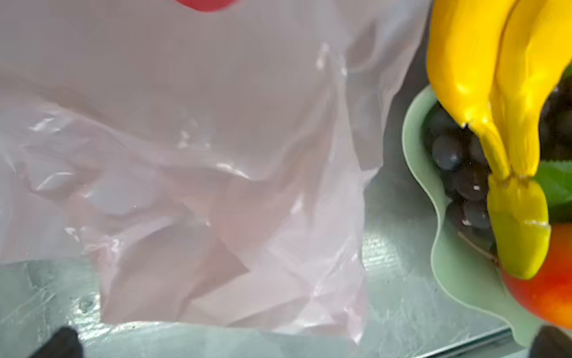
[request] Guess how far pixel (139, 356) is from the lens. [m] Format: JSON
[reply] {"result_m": 0.281}
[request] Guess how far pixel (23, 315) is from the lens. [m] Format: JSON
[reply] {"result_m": 0.258}
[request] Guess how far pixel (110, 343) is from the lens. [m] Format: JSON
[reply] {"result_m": 0.275}
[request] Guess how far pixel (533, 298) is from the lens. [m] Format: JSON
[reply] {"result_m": 0.250}
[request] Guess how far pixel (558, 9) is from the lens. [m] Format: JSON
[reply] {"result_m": 0.192}
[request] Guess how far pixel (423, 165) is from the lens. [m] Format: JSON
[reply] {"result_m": 0.259}
